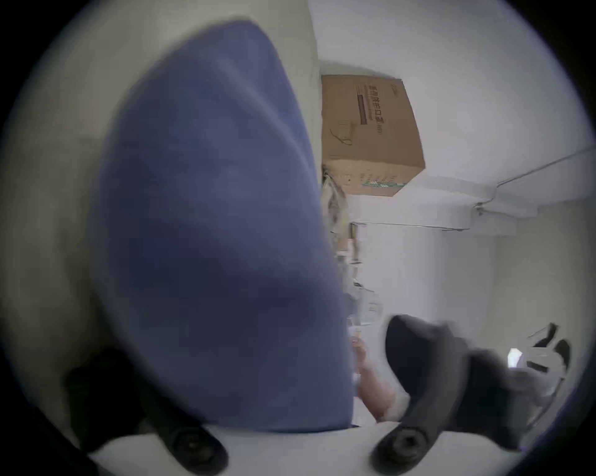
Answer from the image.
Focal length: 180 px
[request] i need the depth for the spot at (x=440, y=278)
[reply] 3.01 meters
[request] is the spot at (x=420, y=126) behind the spot at (x=453, y=246) depth-wise
[reply] nope
[request] please estimate depth for the spot at (x=380, y=283)
[reply] 3.23 meters
[request] What is the distance between the camera and the spot at (x=390, y=297)?
[reply] 3.18 meters
[request] Guess how far the spot at (x=439, y=307) is from the lens.
[reply] 2.98 meters
[request] Depth of the spot at (x=439, y=305) from the viewer?
[reply] 2.98 meters
[request] Determine the distance from the spot at (x=439, y=305) to the spot at (x=390, y=297).
[reply] 1.38 meters
